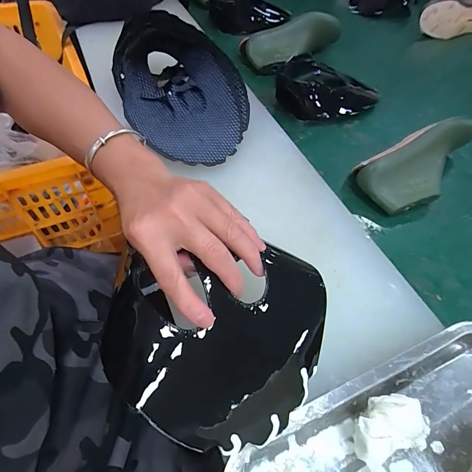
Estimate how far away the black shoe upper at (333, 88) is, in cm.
56.4
